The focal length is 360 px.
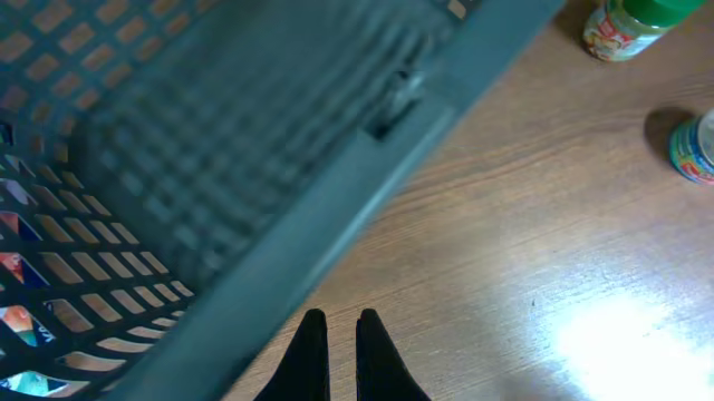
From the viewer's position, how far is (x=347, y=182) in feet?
0.249

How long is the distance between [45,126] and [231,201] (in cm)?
16.3

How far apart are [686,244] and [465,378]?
26.8 cm

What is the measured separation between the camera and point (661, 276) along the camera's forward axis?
14.10 inches

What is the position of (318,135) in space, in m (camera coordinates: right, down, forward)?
(-0.038, -0.063, 0.346)

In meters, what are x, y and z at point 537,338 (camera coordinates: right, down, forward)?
(0.170, 0.130, 0.340)

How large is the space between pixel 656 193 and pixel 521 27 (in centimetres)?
39.5

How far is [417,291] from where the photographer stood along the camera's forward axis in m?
0.346

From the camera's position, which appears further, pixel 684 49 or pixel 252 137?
pixel 684 49

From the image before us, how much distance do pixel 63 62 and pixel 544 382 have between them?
0.496 m

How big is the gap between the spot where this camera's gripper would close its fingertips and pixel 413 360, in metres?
0.267

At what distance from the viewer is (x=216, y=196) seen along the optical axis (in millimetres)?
329

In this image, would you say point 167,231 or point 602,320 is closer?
point 167,231

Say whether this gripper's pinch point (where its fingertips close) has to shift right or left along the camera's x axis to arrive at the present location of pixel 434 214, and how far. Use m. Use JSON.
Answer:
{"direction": "right", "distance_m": 0.078}

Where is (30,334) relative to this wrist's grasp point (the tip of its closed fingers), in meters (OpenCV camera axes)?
(-0.136, 0.022, 0.055)

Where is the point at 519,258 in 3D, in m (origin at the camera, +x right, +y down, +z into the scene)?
(0.159, 0.057, 0.357)

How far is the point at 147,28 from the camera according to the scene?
31.9 centimetres

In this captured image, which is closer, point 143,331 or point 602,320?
point 143,331

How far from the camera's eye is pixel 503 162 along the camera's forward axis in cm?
37.8

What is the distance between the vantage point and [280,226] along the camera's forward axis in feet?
0.243

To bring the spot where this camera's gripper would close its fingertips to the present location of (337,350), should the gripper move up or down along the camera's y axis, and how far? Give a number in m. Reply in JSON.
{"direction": "down", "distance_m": 0.103}

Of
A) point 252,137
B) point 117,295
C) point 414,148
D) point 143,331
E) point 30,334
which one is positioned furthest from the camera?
point 252,137

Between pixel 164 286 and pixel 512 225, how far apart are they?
0.317 metres

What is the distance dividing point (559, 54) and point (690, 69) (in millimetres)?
153

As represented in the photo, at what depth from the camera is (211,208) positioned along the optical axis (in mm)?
326

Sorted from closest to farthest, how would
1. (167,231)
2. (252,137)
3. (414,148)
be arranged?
(414,148)
(167,231)
(252,137)

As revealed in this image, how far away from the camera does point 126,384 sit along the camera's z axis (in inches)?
2.70
